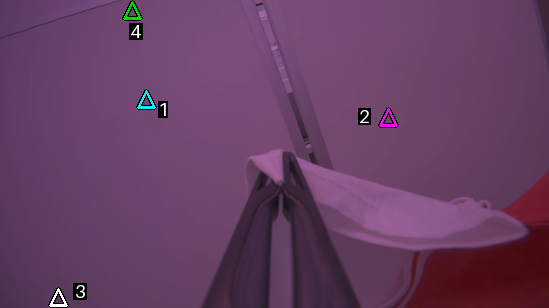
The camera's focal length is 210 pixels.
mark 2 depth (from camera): 0.57 m
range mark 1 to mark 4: 0.21 m
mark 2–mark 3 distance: 0.98 m
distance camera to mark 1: 0.49 m
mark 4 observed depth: 0.48 m
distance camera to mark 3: 0.47 m
